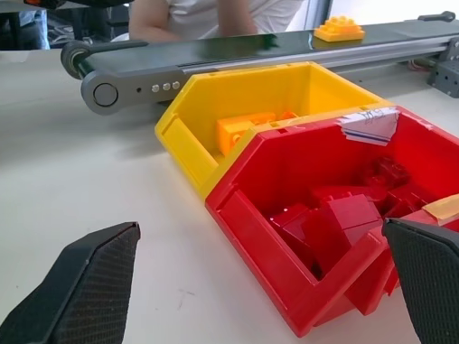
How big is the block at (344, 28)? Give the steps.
Real span ≈ 6.5 cm
Opposite edges: (315, 28), (362, 28)
Span in pixels = 362 − 315 = 47 px
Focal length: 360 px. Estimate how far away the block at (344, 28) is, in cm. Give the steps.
Depth = focal length × real span / span in pixels = 360 × 6.5 / 47 = 49.8 cm
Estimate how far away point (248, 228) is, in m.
0.23
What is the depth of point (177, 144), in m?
0.31
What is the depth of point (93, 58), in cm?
36.4
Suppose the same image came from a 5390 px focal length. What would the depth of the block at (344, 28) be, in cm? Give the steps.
Depth = focal length × real span / span in pixels = 5390 × 6.5 / 47 = 745.4 cm
